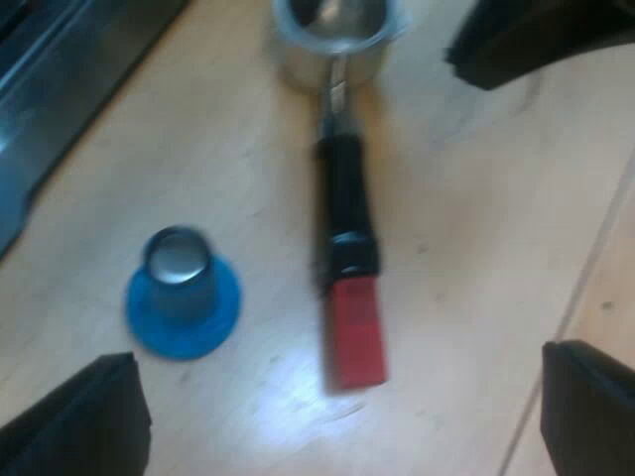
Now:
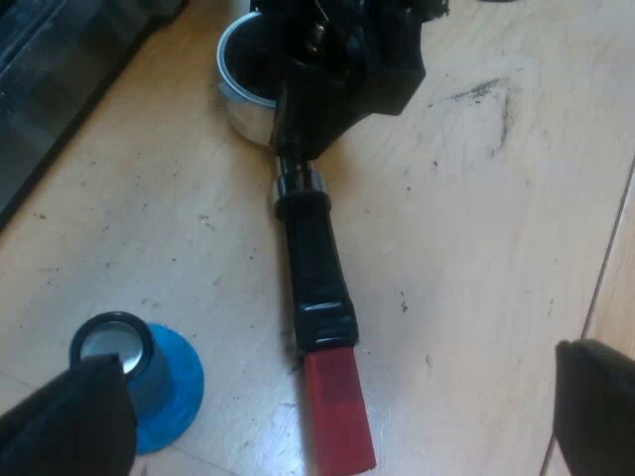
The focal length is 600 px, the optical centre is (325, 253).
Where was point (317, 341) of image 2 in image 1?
[342, 272]
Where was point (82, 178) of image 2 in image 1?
[140, 111]
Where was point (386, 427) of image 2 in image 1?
[399, 353]
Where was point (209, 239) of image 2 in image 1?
[252, 175]
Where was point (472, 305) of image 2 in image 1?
[486, 252]
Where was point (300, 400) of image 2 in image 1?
[325, 322]
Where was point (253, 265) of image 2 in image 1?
[290, 201]
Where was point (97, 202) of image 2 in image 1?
[152, 134]
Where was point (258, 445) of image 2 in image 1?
[287, 358]
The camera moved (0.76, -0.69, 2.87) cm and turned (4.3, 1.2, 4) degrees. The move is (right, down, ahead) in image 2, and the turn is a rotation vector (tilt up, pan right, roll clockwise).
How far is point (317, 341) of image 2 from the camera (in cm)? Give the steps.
Same point in image 1: (342, 272)
Lens distortion: small
Without the rotation = (342, 272) rotated by (-4.3, -1.2, -4) degrees = (332, 316)
Parallax in y = 316 − 341 = -25 px
Pixels from centre = 316 − 253 = 63 px
Depth = (focal length × move down − pixels from centre × move ahead) / parallax = (600 × (-0.69) − 63 × 2.87) / (-25) = (-414 − 180.81) / (-25) = -594.81 / (-25) = 23.8 cm
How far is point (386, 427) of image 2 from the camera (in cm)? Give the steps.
Same point in image 1: (399, 353)
Lens distortion: small
Without the rotation = (399, 353) rotated by (-4.3, -1.2, -4) degrees = (396, 395)
Parallax in y = 395 − 427 = -32 px
Pixels from centre = 395 − 253 = 142 px
Depth = (focal length × move down − pixels from centre × move ahead) / parallax = (600 × (-0.69) − 142 × 2.87) / (-32) = (-414 − 407.54) / (-32) = -821.54 / (-32) = 25.7 cm
